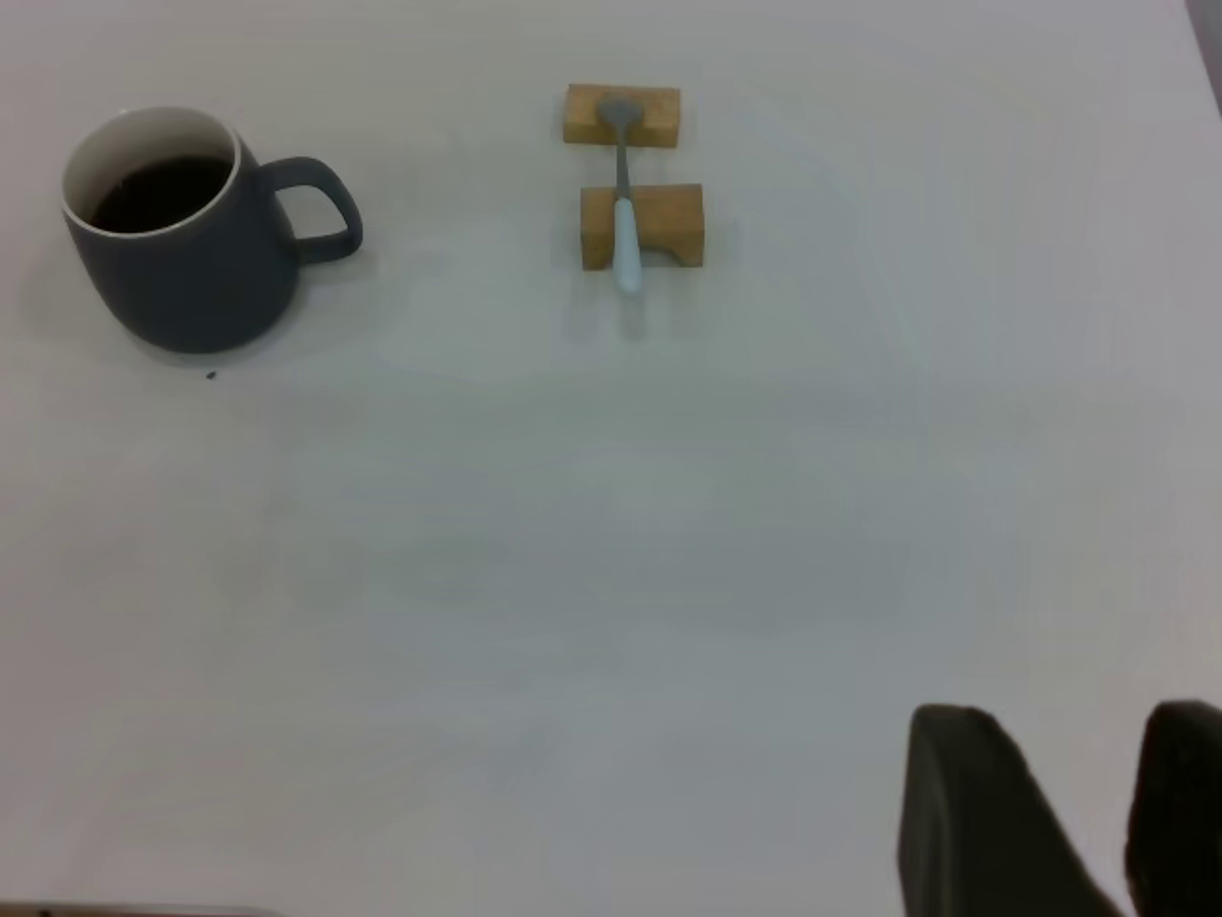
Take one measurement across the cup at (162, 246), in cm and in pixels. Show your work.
Physical size ≈ 9.6 cm
Opposite edges: (103, 300), (257, 162)
Size in the image = √((257 - 103)² + (300 - 162)²) = 207 px
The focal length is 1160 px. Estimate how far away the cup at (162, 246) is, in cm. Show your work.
Distance from the camera = focal length × physical size / size in the image = 1160 × 9.6 / 207 = 53.8 cm
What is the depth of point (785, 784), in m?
0.480
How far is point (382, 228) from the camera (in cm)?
61.4
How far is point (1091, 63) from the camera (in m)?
0.670
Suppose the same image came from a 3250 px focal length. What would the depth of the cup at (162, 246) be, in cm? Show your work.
Distance from the camera = focal length × physical size / size in the image = 3250 × 9.6 / 207 = 150.7 cm
